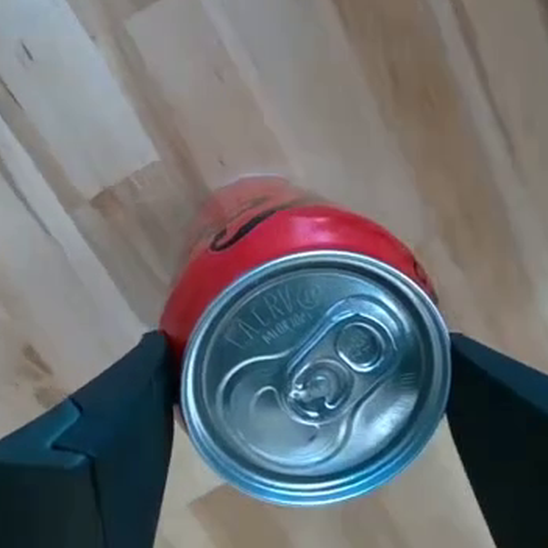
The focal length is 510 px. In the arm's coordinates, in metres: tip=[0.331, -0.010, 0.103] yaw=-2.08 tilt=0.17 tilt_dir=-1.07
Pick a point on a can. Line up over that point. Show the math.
Can: pixel (303, 328)
Going straight down, the gripper lands at: (322, 355)
Gap right in the image ≈ -0.005 m
Gap up in the image ≈ 0.009 m
Image right, in the arm's axes = (cos(yaw), sin(yaw)) = (cos(-2.08), sin(-2.08)) = (-0.487, -0.873)
Image up, in the arm's axes = (-sin(yaw), cos(yaw)) = (0.873, -0.487)
Move = gap right × image right + gap up × image up = -0.005 × (-0.487, -0.873) + 0.009 × (0.873, -0.487) = (0.010, 0.000) m
Goal = tip + move = (0.331, -0.010) + (0.010, 0.000) = (0.341, -0.010) m
Length of the move = √(0.010² + 0.000²) = 0.010 m
Lined up to begin with (within 0.02 m)? 0.010 < 0.02, so yes
